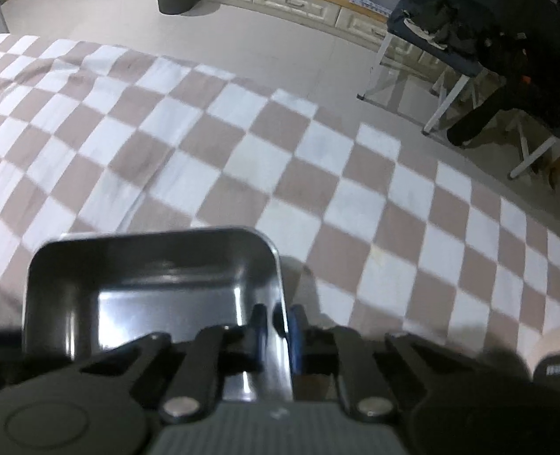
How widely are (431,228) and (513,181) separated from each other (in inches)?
62.99

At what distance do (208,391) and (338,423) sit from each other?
27mm

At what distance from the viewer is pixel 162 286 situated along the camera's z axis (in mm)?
181

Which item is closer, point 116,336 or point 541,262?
point 116,336

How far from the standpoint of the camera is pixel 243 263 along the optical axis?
18.5 cm

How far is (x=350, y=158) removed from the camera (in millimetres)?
262

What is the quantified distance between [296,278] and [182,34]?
1616 millimetres

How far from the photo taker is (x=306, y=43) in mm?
1481

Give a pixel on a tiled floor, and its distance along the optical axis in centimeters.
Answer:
(278, 48), 142.5 centimeters

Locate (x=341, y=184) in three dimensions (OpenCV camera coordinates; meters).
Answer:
(0.048, -0.034, 0.250)

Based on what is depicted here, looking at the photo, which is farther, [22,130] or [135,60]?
[135,60]

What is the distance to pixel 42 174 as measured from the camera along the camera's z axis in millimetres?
211

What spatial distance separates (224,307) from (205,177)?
0.099m

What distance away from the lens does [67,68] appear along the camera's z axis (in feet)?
0.845

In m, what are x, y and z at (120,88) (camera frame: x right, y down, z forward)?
(-0.146, -0.129, 0.254)

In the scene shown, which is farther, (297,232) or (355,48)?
(355,48)

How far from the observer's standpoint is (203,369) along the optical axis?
6.9 centimetres

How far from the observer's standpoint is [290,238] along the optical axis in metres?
0.225
